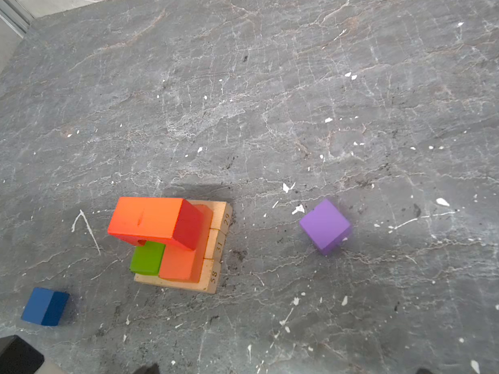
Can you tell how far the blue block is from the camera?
10.0 in

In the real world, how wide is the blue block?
1.3 in

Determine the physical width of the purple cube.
1.2 in

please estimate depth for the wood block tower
7.8 in

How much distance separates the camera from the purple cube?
8.2 in

